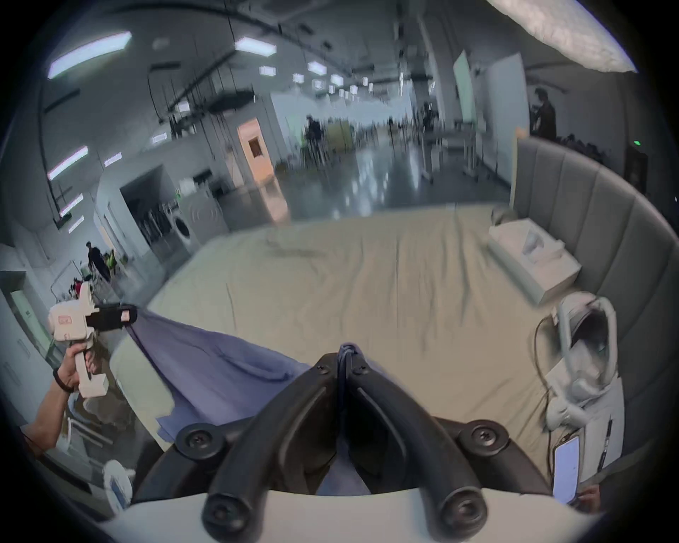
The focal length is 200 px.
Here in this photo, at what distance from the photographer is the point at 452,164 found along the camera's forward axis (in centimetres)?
333.1

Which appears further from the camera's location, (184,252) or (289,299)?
(184,252)

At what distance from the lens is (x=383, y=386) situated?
0.074m

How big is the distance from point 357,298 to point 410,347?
212 mm

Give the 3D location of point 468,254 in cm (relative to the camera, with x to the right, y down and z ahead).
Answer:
(43.2, -5.8, 58.9)

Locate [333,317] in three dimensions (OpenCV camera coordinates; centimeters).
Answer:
(-1.6, 12.5, 53.6)

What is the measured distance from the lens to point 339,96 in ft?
15.625

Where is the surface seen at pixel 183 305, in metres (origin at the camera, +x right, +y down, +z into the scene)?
(-0.746, 0.160, 0.770)

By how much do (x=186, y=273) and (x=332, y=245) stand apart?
991mm

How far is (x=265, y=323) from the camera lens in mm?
573

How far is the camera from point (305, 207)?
305.9 centimetres

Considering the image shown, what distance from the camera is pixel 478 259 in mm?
558

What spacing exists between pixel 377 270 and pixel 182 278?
116.4cm

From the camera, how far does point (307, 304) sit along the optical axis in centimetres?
59.9

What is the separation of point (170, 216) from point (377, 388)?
11.272 feet

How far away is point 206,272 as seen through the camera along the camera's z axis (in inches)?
38.09

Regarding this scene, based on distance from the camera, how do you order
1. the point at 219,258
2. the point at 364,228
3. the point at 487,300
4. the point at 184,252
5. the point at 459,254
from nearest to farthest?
the point at 487,300 → the point at 459,254 → the point at 364,228 → the point at 219,258 → the point at 184,252

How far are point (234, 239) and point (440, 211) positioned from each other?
1245 mm

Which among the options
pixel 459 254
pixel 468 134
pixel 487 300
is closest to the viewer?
pixel 487 300

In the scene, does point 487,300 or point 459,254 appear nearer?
point 487,300

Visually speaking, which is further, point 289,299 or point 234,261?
point 234,261

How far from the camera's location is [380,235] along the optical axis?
804 mm

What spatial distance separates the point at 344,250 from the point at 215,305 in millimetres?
566
